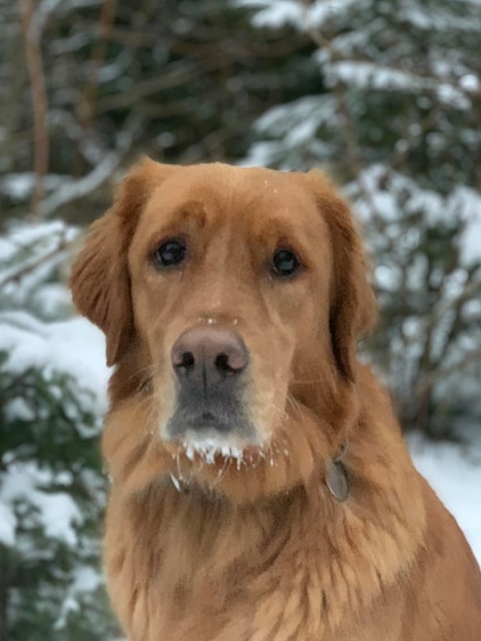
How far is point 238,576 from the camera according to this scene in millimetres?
1928

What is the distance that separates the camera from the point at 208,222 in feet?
6.35

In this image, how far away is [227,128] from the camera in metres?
6.67

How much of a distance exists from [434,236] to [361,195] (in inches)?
23.2

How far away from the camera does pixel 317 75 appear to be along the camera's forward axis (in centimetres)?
671

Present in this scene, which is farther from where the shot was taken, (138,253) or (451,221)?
(451,221)

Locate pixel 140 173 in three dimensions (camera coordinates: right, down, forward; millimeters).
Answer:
(-265, -389, 2166)

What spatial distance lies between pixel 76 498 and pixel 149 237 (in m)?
1.13

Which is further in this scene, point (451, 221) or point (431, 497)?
point (451, 221)

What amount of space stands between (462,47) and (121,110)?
431 cm

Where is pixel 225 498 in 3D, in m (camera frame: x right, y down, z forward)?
(-0.04, 0.44, 2.01)

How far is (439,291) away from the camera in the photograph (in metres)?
5.02

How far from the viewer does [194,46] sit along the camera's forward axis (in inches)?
270

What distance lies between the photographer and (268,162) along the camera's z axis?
5164 millimetres

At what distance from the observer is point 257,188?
1.95 m

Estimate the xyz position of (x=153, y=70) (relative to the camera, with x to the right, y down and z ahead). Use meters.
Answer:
(-0.83, -2.38, 7.77)

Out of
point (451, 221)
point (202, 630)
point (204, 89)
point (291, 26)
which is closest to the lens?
point (202, 630)

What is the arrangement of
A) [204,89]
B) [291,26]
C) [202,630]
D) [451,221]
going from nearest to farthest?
[202,630]
[451,221]
[291,26]
[204,89]

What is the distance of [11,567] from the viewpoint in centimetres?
264

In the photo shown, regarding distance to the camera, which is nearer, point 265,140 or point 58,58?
point 265,140

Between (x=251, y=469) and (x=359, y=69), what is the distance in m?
3.27

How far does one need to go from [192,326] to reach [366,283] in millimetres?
592

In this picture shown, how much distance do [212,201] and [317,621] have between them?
994mm
